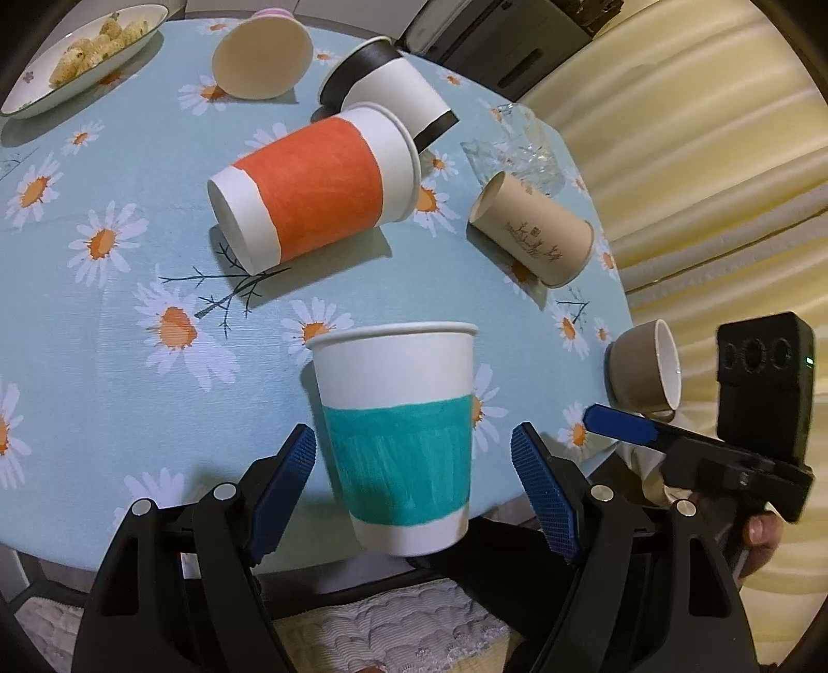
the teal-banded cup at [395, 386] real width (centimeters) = 5.4
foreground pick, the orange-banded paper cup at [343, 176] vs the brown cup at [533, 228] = orange-banded paper cup
